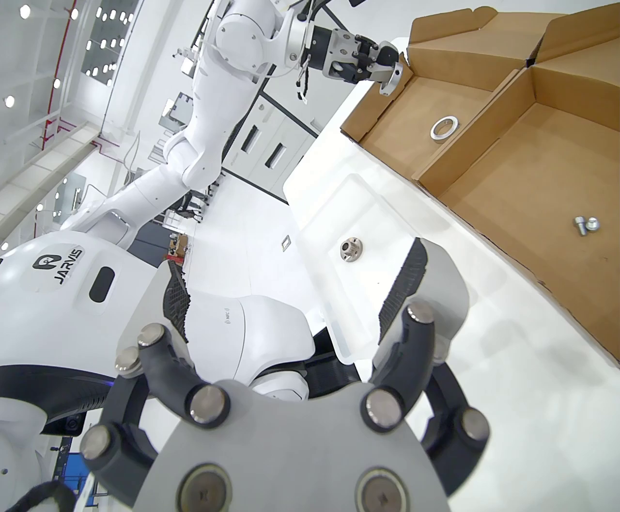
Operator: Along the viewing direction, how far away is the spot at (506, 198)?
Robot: 30.9 cm, roughly.
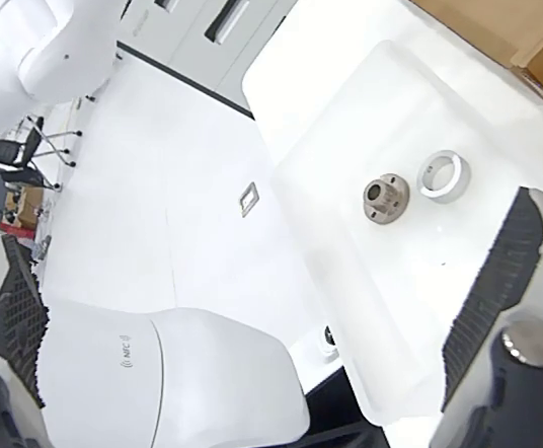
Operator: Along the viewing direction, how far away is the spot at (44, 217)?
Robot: 479.4 cm, roughly.
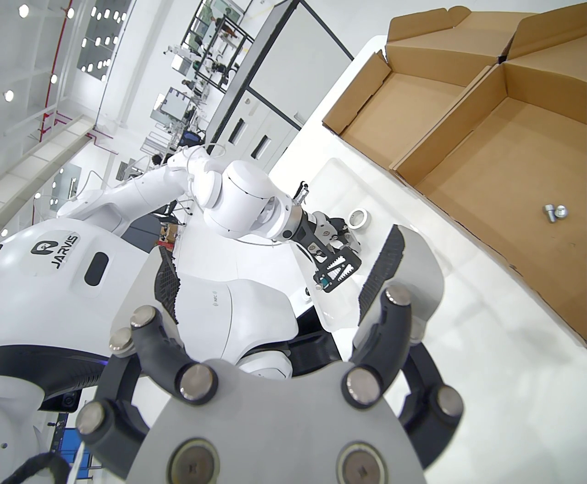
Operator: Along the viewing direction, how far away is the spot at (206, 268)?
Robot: 322.3 cm, roughly.
